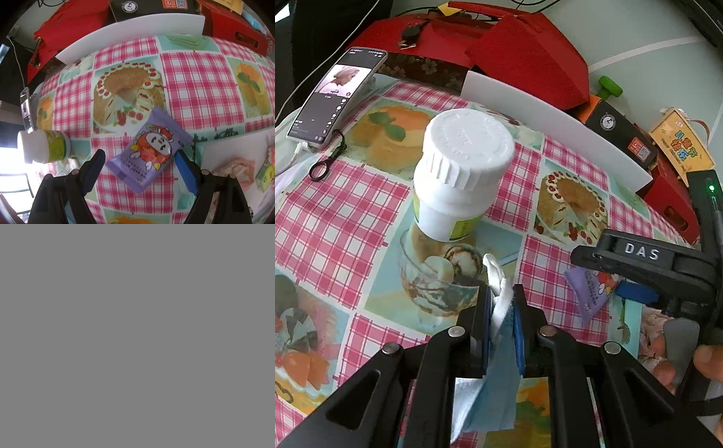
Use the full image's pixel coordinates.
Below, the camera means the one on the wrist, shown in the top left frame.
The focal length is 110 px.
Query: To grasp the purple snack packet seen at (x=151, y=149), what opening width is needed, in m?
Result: 0.050 meters wide.
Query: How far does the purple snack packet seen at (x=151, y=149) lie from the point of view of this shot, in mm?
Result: Close to 112 millimeters.
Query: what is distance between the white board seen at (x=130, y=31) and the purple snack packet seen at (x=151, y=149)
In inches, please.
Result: roughly 9.2 inches
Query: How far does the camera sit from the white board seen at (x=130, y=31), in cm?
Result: 16.5 centimeters, roughly.
